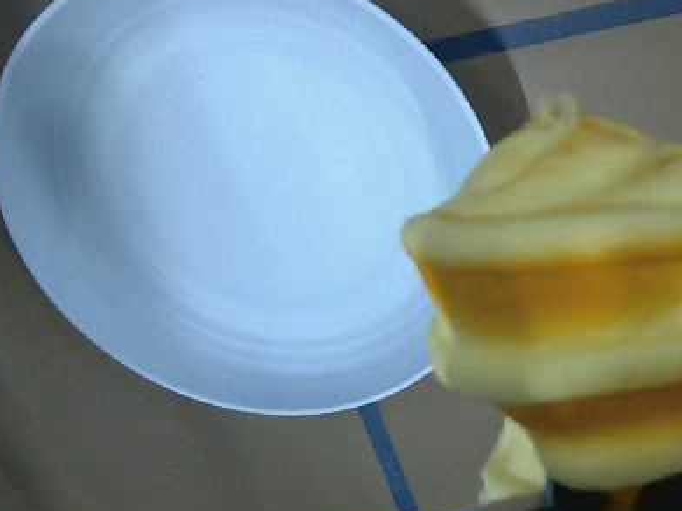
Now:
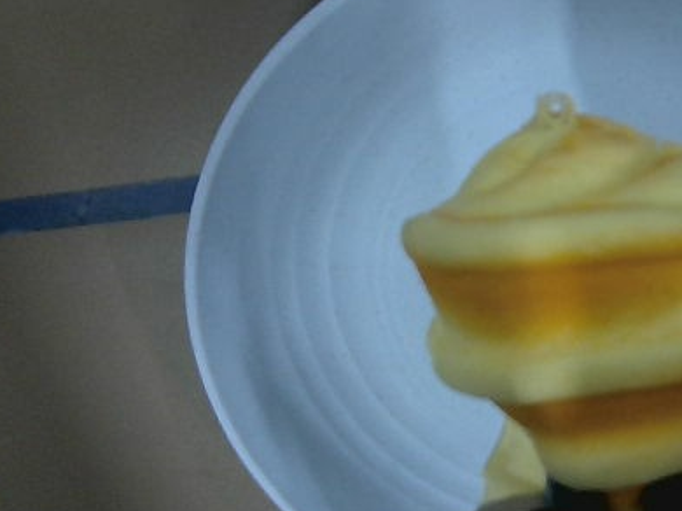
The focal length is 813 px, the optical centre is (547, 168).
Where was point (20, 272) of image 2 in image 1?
out of view
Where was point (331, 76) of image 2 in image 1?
[63, 65]
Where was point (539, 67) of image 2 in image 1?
[198, 48]
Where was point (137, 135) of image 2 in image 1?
out of view
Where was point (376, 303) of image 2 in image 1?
[139, 206]
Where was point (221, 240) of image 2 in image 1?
[18, 169]
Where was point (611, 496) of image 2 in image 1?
on the gripper
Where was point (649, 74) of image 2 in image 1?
[264, 46]
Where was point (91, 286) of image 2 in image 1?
out of view
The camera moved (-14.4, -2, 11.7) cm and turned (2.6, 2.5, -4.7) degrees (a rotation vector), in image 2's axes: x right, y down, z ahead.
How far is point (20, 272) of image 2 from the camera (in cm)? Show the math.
In image 1: out of view, so can't triangulate
Estimated depth ≈ 22.3 cm
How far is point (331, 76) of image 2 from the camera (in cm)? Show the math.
In image 1: (63, 65)
Lens distortion: small
Without the rotation = (63, 65) rotated by (-2.6, -2.5, 4.7) degrees = (26, 58)
Disparity in x = 26 - 331 = -305 px
Pixels from centre = 26 - 547 = -521 px
Depth = (focal length * move right - pixels from centre * move ahead) / disparity = (813 * (-14.4) - (-521) * 11.7) / (-305) = (-11707.2 - (-6095.7)) / (-305) = -5611.5 / (-305) = 18.4 cm
